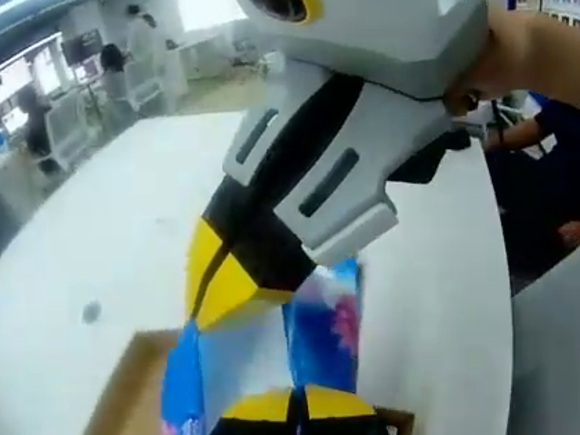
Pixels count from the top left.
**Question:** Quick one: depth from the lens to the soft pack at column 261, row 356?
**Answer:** 4.8 in

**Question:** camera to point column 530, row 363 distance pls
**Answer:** 9.4 in

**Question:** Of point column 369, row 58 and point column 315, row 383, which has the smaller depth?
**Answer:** point column 369, row 58

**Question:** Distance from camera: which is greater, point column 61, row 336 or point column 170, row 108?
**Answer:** point column 170, row 108

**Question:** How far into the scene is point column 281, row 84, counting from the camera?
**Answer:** 4.7 in

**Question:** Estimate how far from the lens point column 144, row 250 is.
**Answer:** 18.2 in

